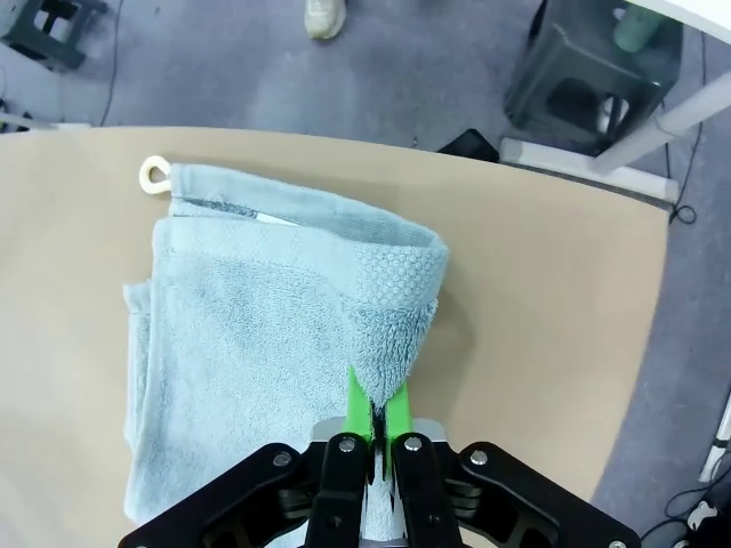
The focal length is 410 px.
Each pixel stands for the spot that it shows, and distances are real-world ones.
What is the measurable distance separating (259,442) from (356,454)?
0.089 meters

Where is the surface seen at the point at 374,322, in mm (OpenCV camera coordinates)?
(2, 12, 131)

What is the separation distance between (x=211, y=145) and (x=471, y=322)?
16.5 cm

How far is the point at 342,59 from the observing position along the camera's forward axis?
3.517 ft

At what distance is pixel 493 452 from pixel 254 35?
54.32 inches

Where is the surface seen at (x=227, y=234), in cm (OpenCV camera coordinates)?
(-6.2, -2.2, 17.7)

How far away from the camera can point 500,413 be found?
0.186 metres

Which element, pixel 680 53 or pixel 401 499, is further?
pixel 680 53

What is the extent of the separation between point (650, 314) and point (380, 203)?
0.144 meters

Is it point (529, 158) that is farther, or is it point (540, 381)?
point (529, 158)

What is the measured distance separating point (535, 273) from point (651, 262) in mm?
62

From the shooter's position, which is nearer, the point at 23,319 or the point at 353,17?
the point at 23,319

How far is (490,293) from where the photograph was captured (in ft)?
0.606

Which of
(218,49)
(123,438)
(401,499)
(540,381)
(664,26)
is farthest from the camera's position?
(218,49)

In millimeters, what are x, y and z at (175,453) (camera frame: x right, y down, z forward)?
(-97, 86, 182)

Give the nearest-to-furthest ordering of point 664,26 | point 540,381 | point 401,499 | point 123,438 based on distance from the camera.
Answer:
point 401,499 < point 540,381 < point 123,438 < point 664,26

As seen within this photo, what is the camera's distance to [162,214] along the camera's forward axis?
0.218 meters

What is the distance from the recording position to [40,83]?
1380 millimetres

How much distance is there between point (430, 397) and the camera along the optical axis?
193mm

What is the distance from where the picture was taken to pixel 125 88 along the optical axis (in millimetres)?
1248

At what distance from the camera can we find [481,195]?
18.3cm

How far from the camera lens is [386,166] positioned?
0.191 m

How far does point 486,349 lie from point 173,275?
151 millimetres
